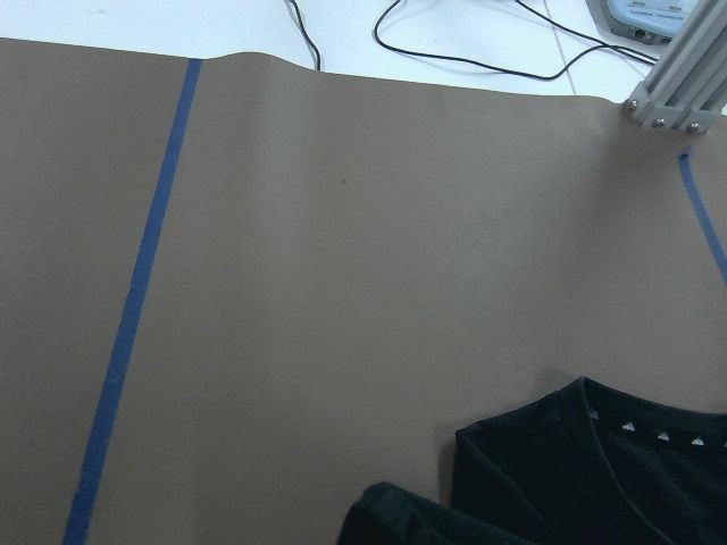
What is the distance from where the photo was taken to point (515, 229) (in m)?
0.373

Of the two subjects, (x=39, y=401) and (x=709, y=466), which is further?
(x=709, y=466)

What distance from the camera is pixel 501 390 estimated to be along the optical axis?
31.0 cm

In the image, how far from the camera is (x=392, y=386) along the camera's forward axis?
0.986 feet

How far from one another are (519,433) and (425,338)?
0.245ft

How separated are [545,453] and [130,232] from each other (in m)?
0.277

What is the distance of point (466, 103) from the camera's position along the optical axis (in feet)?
1.429

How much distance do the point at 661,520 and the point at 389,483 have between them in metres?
0.145

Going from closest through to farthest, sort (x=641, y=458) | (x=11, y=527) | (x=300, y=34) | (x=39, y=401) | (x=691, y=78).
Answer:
1. (x=11, y=527)
2. (x=39, y=401)
3. (x=641, y=458)
4. (x=691, y=78)
5. (x=300, y=34)

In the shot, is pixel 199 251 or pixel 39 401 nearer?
pixel 39 401

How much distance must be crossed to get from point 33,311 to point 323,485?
0.188 m

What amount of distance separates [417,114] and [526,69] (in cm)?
30.5

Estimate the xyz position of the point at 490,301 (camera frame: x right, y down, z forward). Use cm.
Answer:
(8.1, 1.7, 34.0)

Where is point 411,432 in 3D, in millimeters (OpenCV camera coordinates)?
(26, 86, 289)

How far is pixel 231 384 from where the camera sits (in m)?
0.289

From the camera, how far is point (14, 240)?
12.51 inches

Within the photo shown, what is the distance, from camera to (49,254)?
315mm

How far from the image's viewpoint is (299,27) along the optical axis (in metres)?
0.631

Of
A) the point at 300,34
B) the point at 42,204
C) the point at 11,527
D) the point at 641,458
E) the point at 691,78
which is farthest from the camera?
the point at 300,34

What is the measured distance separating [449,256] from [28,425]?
0.847ft

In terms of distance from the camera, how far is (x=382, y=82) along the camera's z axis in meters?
0.436

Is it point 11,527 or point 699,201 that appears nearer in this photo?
point 11,527

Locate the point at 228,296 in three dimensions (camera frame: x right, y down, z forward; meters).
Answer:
(-0.081, 0.013, 0.316)
